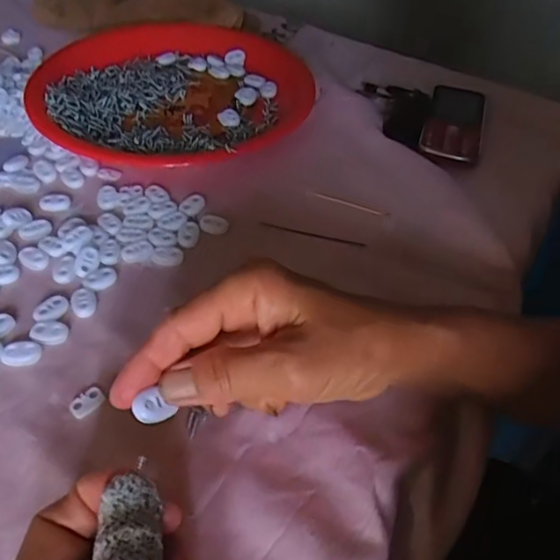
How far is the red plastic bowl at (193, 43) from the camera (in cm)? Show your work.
Edge pixels: (24, 95), (315, 95)
Real span across the view: about 27.7 cm
Span in pixels = 315 - 24 = 291 px
Focal length: about 550 px
Distance from the camera = focal length * real span / span in pixels = 550 * 27.7 / 291 = 52.4 cm
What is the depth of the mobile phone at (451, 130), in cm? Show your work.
Edge pixels: (461, 88), (446, 160)
Real span across the view: about 6.8 cm
Span in pixels = sqrt((461 - 446)^2 + (160 - 88)^2) = 74 px
Distance from the camera = focal length * real span / span in pixels = 550 * 6.8 / 74 = 50.5 cm
